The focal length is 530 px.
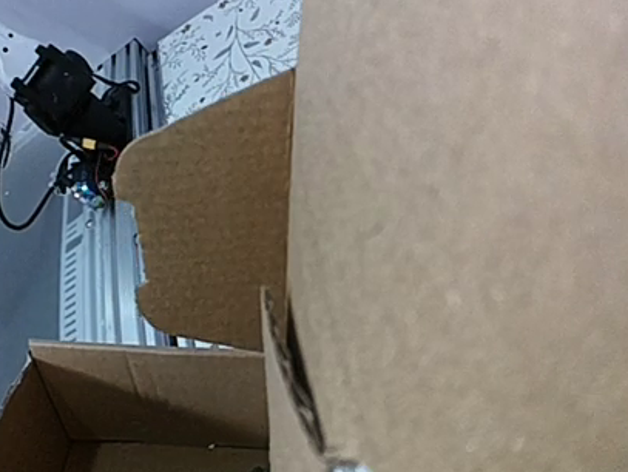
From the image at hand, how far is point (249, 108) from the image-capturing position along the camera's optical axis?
11.7 centimetres

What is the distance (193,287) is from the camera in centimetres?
14.4

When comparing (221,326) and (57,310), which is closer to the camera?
(221,326)

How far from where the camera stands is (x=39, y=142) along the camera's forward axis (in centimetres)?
73.7

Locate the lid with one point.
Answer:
(522, 156)

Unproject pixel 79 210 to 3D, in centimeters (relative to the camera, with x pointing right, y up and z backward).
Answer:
(-28.0, 2.9, -58.8)

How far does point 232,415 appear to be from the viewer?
187 mm

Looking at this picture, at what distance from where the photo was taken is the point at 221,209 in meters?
0.13

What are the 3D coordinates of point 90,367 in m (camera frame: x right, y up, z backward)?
(-0.080, -0.049, -0.175)

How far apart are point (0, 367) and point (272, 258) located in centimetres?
54.4

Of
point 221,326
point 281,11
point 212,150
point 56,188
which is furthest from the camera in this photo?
point 56,188

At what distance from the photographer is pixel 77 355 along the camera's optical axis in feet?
0.57

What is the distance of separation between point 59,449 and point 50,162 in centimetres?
60.1

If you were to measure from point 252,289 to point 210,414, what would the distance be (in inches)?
2.85

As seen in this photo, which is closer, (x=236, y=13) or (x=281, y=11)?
(x=281, y=11)

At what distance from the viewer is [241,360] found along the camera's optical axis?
0.17 m

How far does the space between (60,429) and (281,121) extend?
161 millimetres

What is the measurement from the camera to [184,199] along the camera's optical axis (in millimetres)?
129
